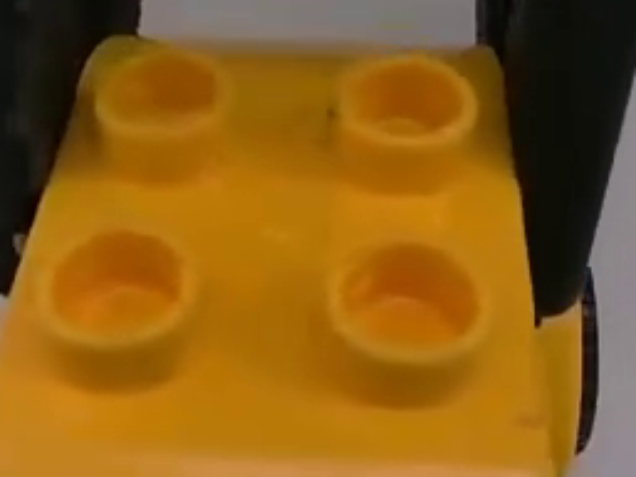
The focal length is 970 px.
<question>I want to know how far pixel column 73, row 13 is from the camera.</question>
<answer>69 mm</answer>
<question>Say the depth of pixel column 171, row 213.</question>
<answer>67 mm</answer>
<question>From the camera, how far is pixel column 167, row 122?</question>
<answer>71 mm</answer>
<question>How far into the scene is pixel column 528, row 194, counting from the camera?</question>
<answer>73 mm</answer>
<question>Using depth, how far is pixel column 73, row 13 from pixel column 171, row 213?</question>
<answer>17 mm</answer>
<question>Determine the distance from pixel column 313, row 144 to pixel column 533, row 396.</question>
<answer>25 mm</answer>
<question>What's the depth to pixel column 313, row 144?</question>
<answer>71 mm</answer>
<question>Need depth of pixel column 122, row 334 from the camera.</question>
<answer>58 mm</answer>
